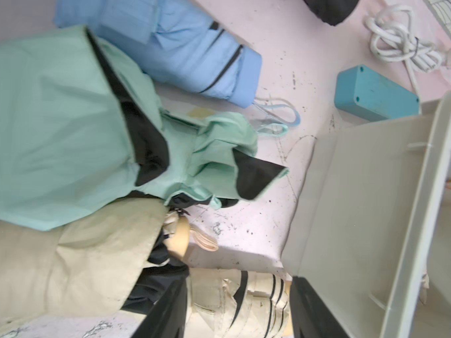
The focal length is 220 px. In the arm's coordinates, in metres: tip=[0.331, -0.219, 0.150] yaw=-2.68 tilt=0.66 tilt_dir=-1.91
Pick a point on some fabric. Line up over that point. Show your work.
Fabric: pixel (132, 10)
Spot straight below the gripper: (182, 232)
Gap right in the picture ~ -0.033 m
Gap up in the picture ~ 0.147 m
Picture right, in the arm's axes = (cos(yaw), sin(yaw)) = (cos(-2.68), sin(-2.68)) = (-0.895, -0.445)
Picture up, in the arm's axes = (-sin(yaw), cos(yaw)) = (0.445, -0.895)
Move = gap right * picture right + gap up * picture up = -0.033 * (-0.895, -0.445) + 0.147 * (0.445, -0.895) = (0.095, -0.117) m
Target = tip + move = (0.331, -0.219) + (0.095, -0.117) = (0.426, -0.336) m
Length of the move = sqrt(0.095**2 + (-0.117)**2) = 0.151 m
Lined up before moving (within 0.02 m)? 0.151 >= 0.02, so no
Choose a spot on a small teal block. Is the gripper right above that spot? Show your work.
Small teal block: pixel (369, 96)
Spot straight below the gripper: (182, 232)
Gap right in the picture ~ 0.250 m
Gap up in the picture ~ 0.130 m
Picture right, in the arm's axes = (cos(yaw), sin(yaw)) = (cos(-2.68), sin(-2.68)) = (-0.895, -0.445)
Picture up, in the arm's axes = (-sin(yaw), cos(yaw)) = (0.445, -0.895)
Move = gap right * picture right + gap up * picture up = 0.250 * (-0.895, -0.445) + 0.130 * (0.445, -0.895) = (-0.166, -0.228) m
Target = tip + move = (0.331, -0.219) + (-0.166, -0.228) = (0.165, -0.447) m
Length of the move = sqrt((-0.166)**2 + (-0.228)**2) = 0.282 m
Lined up (within 0.02 m)? 0.282 >= 0.02, so no
